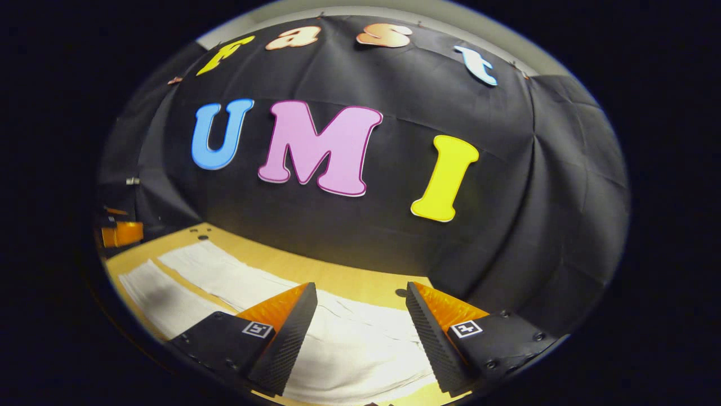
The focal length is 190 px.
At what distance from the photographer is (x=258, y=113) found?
36.5cm

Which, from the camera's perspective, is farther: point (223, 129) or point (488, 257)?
point (488, 257)

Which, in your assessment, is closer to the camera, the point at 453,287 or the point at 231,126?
the point at 231,126

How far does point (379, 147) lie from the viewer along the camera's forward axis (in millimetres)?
421

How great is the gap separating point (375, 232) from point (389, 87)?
455mm

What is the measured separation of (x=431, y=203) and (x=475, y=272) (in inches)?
16.08

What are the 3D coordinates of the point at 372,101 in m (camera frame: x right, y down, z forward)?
(0.026, -0.296, 0.372)

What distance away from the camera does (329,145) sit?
0.413 metres

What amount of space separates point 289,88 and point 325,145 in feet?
0.700

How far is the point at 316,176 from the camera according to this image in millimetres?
442

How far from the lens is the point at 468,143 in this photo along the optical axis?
380 millimetres

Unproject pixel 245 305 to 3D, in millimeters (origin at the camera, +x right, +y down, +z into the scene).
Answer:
(-227, 218, 246)

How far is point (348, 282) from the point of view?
479 mm

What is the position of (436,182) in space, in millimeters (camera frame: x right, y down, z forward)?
(196, -74, 437)

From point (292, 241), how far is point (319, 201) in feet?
0.571

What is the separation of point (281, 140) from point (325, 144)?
11.4 centimetres

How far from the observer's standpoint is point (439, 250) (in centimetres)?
53.9

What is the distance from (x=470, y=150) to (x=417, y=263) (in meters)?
0.432

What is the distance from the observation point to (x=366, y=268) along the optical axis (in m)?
0.571

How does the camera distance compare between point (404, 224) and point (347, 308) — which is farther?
point (404, 224)

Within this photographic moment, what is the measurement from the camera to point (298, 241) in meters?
0.516
